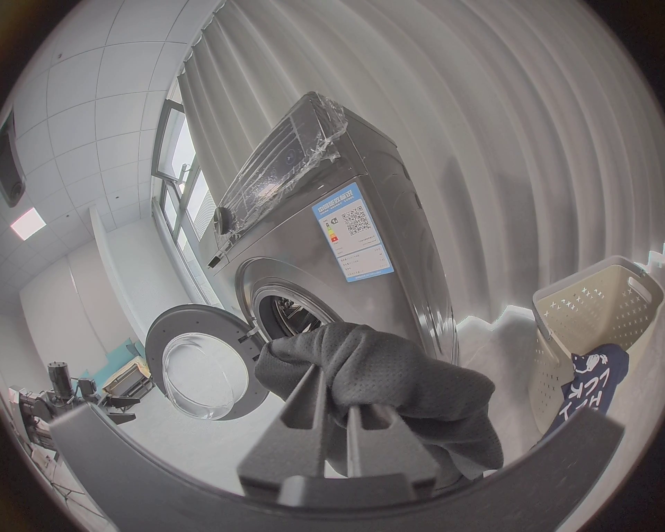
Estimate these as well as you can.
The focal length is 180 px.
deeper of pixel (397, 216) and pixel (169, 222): pixel (169, 222)
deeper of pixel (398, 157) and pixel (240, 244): pixel (398, 157)
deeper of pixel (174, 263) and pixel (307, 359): pixel (174, 263)
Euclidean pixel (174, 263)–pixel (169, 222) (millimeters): 858
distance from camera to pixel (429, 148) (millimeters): 544
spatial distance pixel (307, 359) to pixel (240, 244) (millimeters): 329
